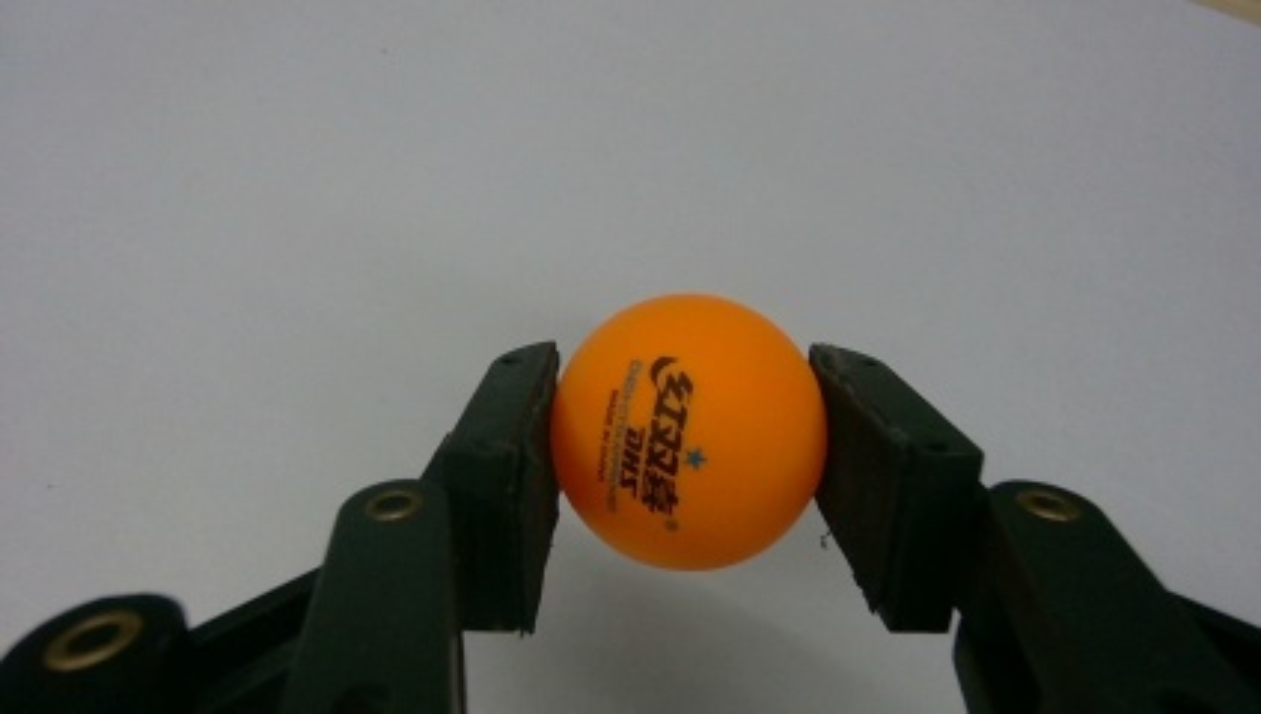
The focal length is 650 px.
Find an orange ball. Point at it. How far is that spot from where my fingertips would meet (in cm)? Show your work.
Where the fingertips would meet: pixel (680, 393), depth ≈ 11.2 cm
Orange ball: pixel (688, 423), depth ≈ 6.7 cm
Forward = object depth − fingertip depth = 6.7 − 11.2 = -4.5 cm
Right of the fingertips ≈ -0.3 cm
Down from the fingertips ≈ 0.1 cm
Straight-line distance = √(forward² + right² + down²) = √((-4.5)² + (-0.3)² + 0.1²) = 4.5 cm
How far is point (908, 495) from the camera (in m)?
0.068
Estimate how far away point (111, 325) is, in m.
0.168
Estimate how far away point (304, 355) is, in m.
0.168
